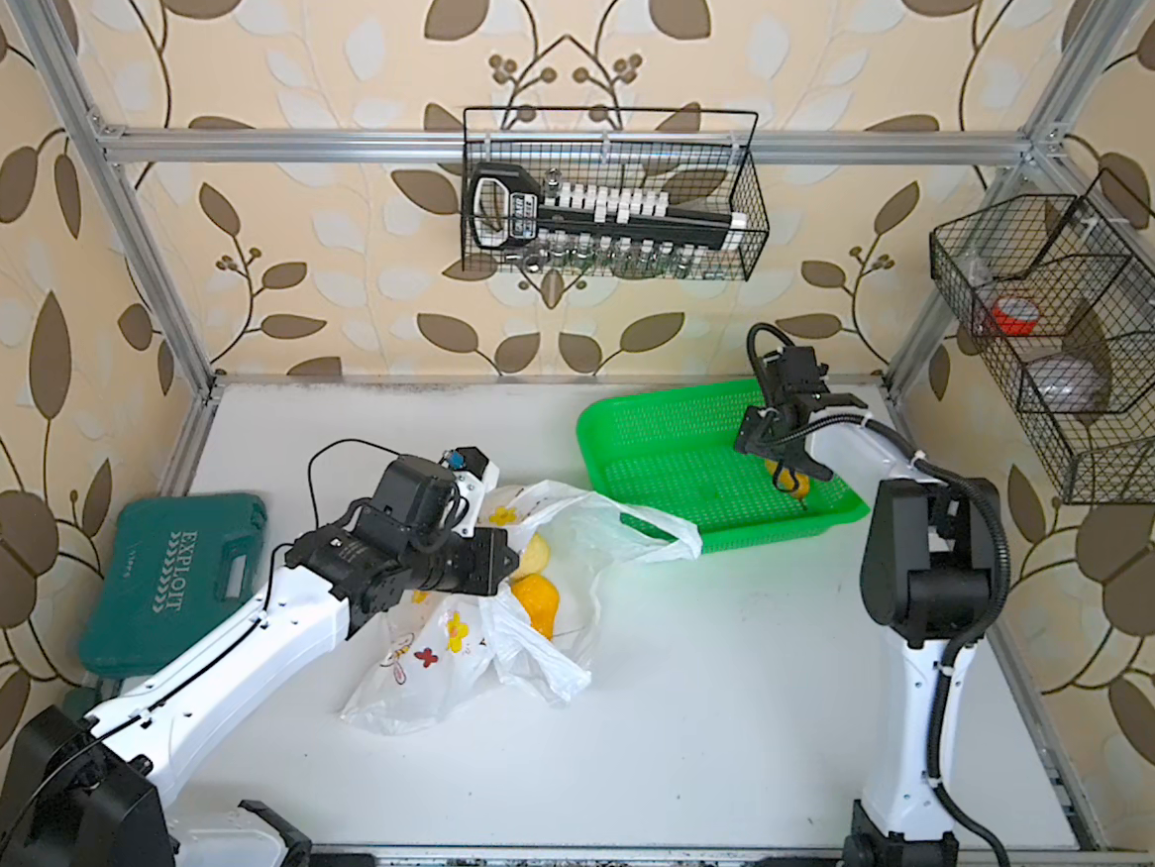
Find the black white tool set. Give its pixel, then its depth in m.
(512, 206), 0.855 m
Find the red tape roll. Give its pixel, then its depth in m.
(1015, 316), 0.828 m
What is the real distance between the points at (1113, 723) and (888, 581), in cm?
47.6
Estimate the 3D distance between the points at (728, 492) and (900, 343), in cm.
42.3
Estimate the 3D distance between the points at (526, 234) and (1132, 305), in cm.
65.5
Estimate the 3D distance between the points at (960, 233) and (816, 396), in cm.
28.2
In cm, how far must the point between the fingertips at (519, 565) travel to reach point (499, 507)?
9.7
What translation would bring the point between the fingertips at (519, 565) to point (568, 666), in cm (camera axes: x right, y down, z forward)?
4.6, 8.5, -9.0
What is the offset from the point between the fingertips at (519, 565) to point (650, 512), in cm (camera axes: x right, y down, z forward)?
15.2, -5.4, 4.2
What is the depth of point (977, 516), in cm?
60.9
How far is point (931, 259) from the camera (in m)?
0.897
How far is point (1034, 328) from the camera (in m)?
0.851
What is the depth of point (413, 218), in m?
1.037
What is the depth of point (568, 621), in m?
0.949
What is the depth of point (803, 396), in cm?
81.9
